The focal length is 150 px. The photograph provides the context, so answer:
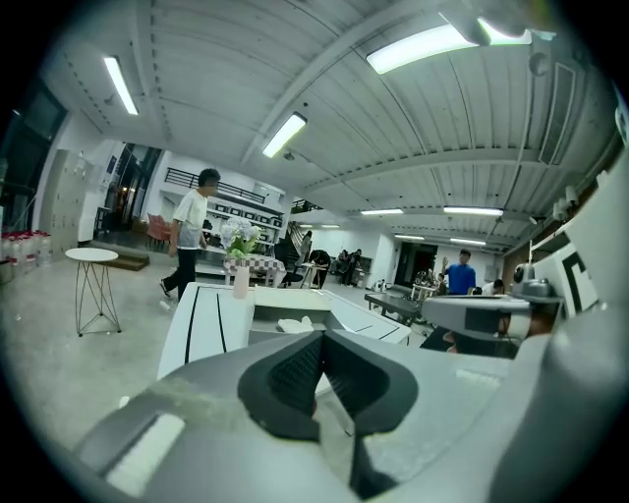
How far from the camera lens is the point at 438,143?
140.6 cm

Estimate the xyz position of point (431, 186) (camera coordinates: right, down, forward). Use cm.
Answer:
(230.4, -137.8, 240.1)

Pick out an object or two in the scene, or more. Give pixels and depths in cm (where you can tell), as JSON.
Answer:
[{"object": "person", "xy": [192, 231]}, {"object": "box", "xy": [273, 332]}, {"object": "vase", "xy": [242, 271], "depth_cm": 50.9}, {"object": "white wad", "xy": [296, 323], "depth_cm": 38.9}, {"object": "small round table", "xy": [90, 258]}, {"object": "tabletop", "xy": [196, 321], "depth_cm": 28.8}]

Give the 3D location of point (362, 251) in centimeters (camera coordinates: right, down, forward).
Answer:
(147.0, -10.4, 478.4)

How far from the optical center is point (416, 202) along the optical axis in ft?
10.68

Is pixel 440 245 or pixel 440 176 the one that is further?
pixel 440 245

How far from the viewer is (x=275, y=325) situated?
377mm

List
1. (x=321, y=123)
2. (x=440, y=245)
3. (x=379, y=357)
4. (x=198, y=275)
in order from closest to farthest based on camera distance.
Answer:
(x=379, y=357)
(x=321, y=123)
(x=198, y=275)
(x=440, y=245)

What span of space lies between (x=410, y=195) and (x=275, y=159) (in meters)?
3.14

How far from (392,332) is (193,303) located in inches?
27.49

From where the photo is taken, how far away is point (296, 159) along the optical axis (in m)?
2.73

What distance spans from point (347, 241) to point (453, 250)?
147.87 inches

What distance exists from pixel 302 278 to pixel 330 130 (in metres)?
2.69

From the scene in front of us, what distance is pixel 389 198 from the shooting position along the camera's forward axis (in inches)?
136.23

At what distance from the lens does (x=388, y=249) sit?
15.876ft

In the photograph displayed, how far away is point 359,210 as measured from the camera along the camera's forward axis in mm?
4561

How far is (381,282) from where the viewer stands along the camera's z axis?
479.9 centimetres

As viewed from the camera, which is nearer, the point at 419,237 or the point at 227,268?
the point at 227,268
